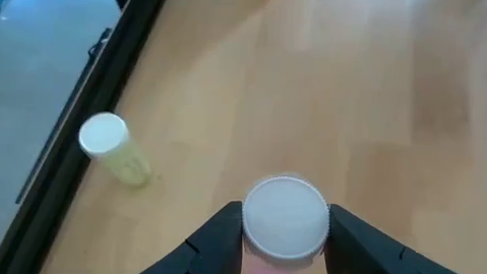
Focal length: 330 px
> Along the camera's depth axis, is the pale yellow bottle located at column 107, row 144 farther or closer than the white cap located at column 286, row 213?
Farther.
> If the robot picked up the pale yellow bottle, which horizontal direction would it need to carry it to reach the white cap located at column 286, row 213?
Right.
> To place the white cap located at column 286, row 213 at the pale yellow bottle, would a person move it down or up in the picture?
Up.
> Is the pale yellow bottle too wide for a 10 mm grip? Yes or no?
Yes.
